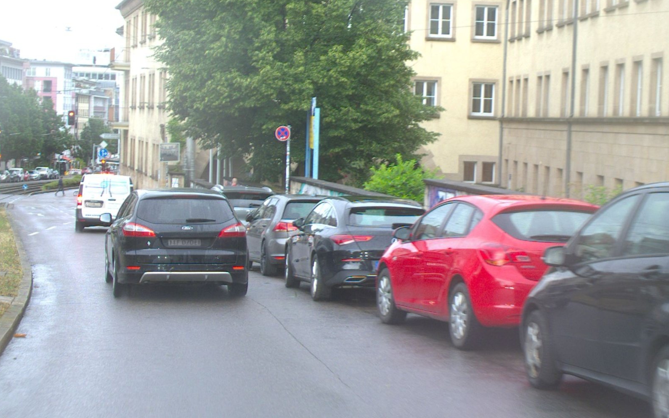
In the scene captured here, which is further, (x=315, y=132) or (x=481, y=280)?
(x=315, y=132)

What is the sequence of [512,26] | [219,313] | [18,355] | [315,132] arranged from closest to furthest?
[18,355] < [219,313] < [315,132] < [512,26]

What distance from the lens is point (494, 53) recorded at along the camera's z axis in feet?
239

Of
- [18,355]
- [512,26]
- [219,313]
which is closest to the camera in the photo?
[18,355]

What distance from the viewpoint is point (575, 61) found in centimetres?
5850

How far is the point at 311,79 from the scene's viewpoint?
45.7m

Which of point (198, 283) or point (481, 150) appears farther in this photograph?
point (481, 150)

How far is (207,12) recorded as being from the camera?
47613mm

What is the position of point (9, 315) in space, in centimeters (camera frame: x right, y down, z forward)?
(-342, 112, 1515)

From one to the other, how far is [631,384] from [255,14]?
37.3 metres

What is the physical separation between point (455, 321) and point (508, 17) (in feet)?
197

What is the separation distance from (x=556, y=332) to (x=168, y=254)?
838 cm

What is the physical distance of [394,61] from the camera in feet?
153

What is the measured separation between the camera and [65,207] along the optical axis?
44.8m

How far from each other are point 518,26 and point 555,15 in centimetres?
861

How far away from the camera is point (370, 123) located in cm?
4646

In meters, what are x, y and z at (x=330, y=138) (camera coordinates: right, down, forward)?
(-0.10, -2.09, 42.91)

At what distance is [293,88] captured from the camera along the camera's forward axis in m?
45.2

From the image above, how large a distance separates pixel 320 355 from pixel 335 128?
3492 centimetres

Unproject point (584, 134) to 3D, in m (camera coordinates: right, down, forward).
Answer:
(9.72, -2.88, 56.15)

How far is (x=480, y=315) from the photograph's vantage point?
43.3ft

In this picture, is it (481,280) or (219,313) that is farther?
(219,313)

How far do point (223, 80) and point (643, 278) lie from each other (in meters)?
37.5
